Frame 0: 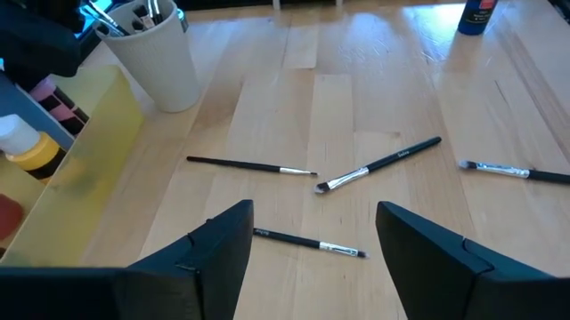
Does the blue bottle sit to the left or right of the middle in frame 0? Right.
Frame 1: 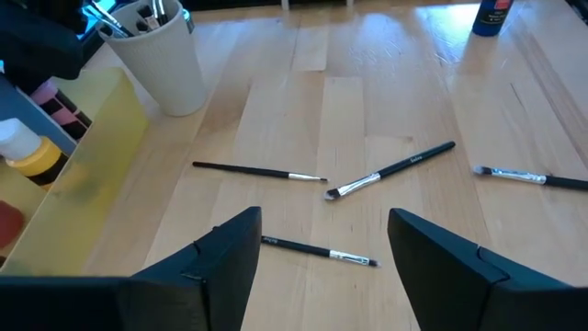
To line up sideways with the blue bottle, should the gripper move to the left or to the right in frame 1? Right.
